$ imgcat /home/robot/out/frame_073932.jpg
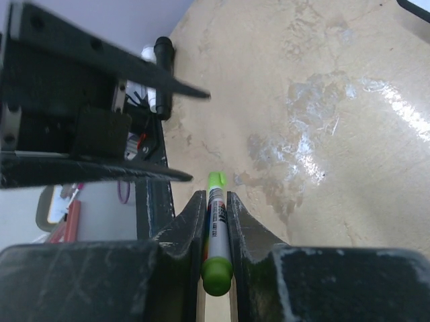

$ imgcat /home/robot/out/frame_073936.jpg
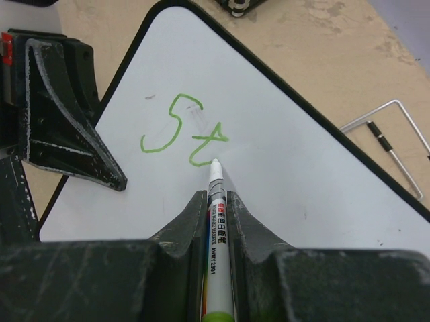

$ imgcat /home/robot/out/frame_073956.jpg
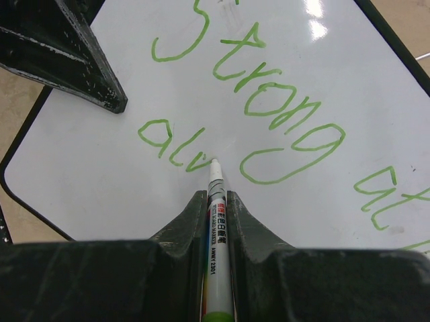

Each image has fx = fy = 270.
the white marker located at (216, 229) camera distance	11 cm
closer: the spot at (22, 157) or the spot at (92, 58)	the spot at (92, 58)
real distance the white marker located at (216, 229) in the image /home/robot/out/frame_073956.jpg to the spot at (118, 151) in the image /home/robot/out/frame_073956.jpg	12 cm
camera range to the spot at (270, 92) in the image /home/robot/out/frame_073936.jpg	17 cm
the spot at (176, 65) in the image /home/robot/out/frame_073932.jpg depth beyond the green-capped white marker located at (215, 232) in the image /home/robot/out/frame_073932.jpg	52 cm
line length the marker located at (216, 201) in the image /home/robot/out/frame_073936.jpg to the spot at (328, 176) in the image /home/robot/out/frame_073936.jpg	8 cm
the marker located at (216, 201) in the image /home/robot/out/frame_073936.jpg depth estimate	14 cm
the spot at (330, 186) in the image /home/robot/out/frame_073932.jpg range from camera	26 cm
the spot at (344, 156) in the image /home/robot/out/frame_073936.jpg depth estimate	16 cm
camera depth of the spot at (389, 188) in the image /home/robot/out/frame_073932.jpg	22 cm
